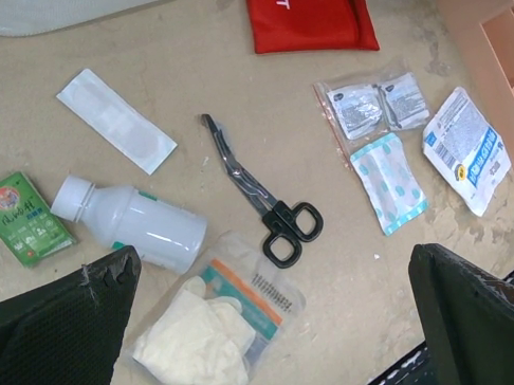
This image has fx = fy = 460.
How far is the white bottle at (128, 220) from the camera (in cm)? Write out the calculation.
True size: about 9.9 cm
Endpoints: (59, 191), (199, 250)
Size in pixels = sqrt((199 - 59)^2 + (250 - 191)^2) = 152 px
Depth = focal length * true size / size in pixels = 460 * 9.9 / 152 = 30.0 cm
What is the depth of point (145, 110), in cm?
36.3
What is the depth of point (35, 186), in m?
0.32
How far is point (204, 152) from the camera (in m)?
0.38
